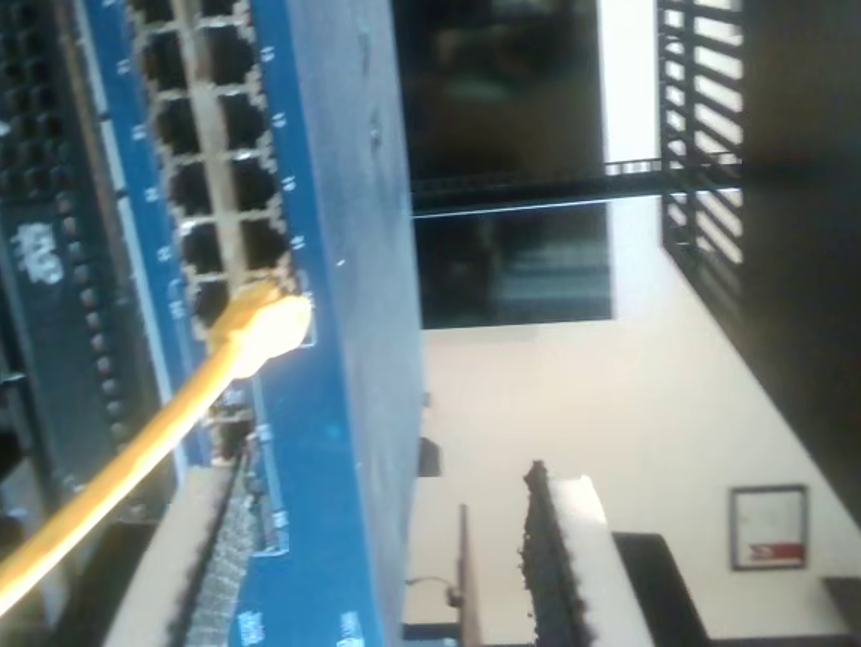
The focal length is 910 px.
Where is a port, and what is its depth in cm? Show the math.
Pixel: (230, 51)
Edges: (226, 26), (234, 83)
Span in pixels = √((234 - 226)² + (83 - 26)²) = 58 px
True span ≈ 1.2 cm
Depth = focal length × true span / span in pixels = 910 × 1.2 / 58 = 18.8 cm
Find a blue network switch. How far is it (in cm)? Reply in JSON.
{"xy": [340, 401], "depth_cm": 22.1}
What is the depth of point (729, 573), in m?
4.648
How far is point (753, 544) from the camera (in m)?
4.607
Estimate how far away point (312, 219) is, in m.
0.206
